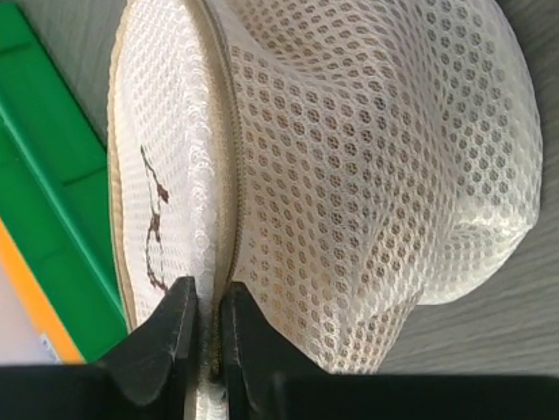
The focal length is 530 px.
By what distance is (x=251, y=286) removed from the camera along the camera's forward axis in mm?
145

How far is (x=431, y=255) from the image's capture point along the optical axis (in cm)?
17.2

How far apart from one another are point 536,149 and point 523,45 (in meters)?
0.033

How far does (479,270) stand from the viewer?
20.0 centimetres

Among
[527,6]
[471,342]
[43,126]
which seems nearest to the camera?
[527,6]

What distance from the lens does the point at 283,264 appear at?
0.488ft

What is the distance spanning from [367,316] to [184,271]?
57 mm

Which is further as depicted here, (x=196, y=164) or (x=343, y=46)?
(x=343, y=46)

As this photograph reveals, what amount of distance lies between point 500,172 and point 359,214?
0.175 feet

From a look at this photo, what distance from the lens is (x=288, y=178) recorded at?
0.485ft

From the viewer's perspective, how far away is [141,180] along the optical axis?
0.613 ft

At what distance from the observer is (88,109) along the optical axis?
42.2 centimetres

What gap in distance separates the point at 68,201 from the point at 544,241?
12.49 inches

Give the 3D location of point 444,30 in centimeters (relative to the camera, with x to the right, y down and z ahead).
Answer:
(5.0, -5.5, 16.9)

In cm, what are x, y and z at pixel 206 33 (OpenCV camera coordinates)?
(-1.7, -4.1, 12.4)

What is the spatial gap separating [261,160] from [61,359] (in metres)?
0.705

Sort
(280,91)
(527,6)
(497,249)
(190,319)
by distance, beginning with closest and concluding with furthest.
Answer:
(190,319) < (280,91) < (527,6) < (497,249)

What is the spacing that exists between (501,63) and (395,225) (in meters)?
0.059

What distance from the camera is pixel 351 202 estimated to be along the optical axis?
0.155 meters

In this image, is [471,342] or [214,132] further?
[471,342]

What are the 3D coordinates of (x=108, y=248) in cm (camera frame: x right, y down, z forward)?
(-12.9, 2.9, 39.0)

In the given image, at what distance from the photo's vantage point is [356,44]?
0.514ft

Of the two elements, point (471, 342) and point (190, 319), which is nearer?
point (190, 319)
